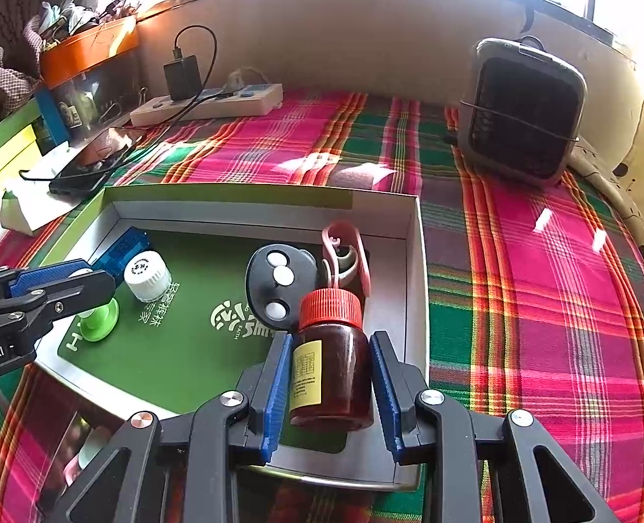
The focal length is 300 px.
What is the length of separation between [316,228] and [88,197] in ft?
0.882

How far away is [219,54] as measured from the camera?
0.425m

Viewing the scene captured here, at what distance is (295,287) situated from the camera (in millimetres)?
148

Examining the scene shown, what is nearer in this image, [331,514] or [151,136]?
[331,514]

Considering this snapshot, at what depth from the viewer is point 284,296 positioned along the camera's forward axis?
0.143m

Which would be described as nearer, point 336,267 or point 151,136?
point 336,267

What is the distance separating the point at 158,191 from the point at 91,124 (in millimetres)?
462

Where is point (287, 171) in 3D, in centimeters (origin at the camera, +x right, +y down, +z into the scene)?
(-3.0, -7.8, 25.3)

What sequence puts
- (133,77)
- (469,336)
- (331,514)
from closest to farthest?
(331,514) < (469,336) < (133,77)

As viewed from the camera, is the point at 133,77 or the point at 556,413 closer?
the point at 556,413

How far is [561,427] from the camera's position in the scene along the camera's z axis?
0.101 metres

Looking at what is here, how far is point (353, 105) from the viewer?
1.232 feet

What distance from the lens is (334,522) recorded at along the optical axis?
89 millimetres

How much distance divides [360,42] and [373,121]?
0.160 metres

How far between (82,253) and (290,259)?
0.174 metres

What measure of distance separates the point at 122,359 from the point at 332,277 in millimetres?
128

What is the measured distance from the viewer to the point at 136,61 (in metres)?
0.449

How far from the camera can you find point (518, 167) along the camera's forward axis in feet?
0.756

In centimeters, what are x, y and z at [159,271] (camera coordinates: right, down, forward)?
(-9.6, 0.6, 16.0)

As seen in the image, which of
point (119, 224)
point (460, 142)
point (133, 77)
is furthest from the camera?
point (133, 77)

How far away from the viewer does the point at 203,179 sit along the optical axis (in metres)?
0.255

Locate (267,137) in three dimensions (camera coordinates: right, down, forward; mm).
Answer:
(-60, -135, 306)

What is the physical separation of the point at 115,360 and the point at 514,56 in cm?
36.6
